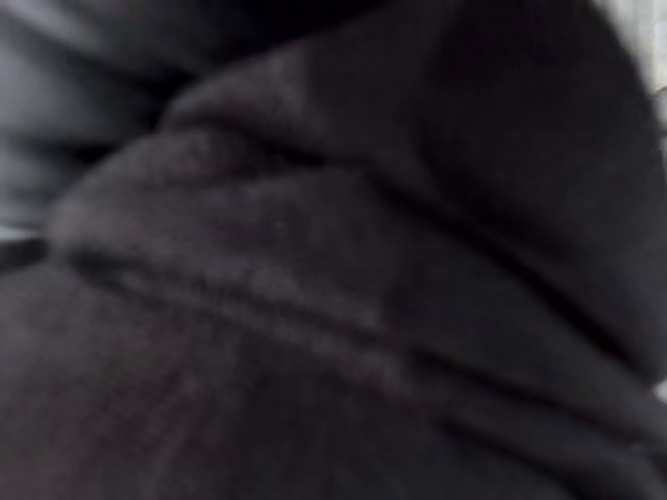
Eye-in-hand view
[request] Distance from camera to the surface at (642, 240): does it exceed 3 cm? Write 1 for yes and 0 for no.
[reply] 1
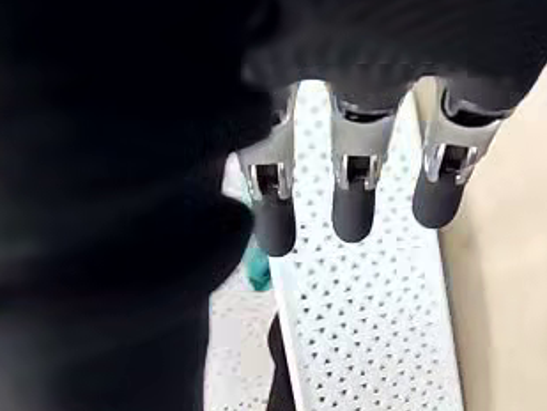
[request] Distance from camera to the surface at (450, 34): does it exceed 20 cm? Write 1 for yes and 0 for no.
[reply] 0
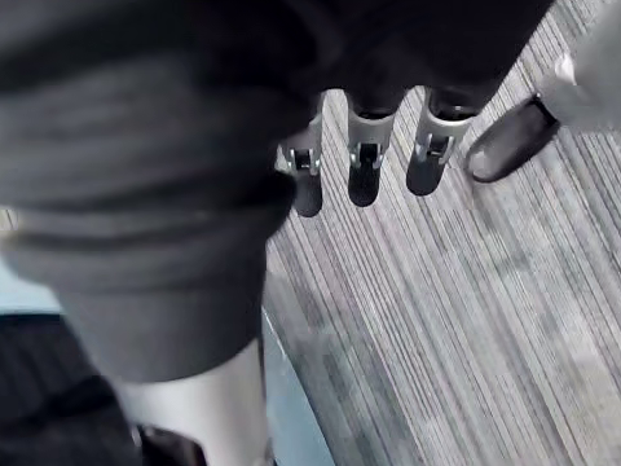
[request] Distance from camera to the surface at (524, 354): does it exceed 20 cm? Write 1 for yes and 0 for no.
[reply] 1
